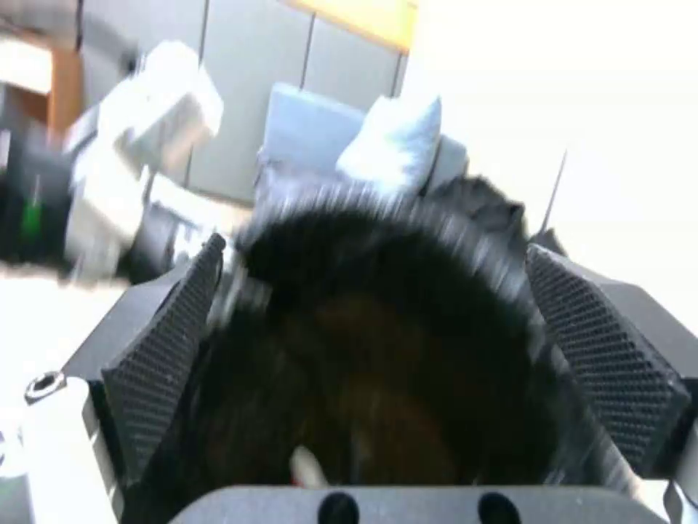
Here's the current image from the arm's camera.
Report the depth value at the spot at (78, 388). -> Roughly 6.5 cm.
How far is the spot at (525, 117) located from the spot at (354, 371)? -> approx 115.5 cm
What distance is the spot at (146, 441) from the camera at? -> Roughly 8.1 cm from the viewpoint.
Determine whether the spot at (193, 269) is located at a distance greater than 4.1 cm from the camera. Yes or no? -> yes
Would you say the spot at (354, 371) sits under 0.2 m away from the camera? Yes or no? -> no
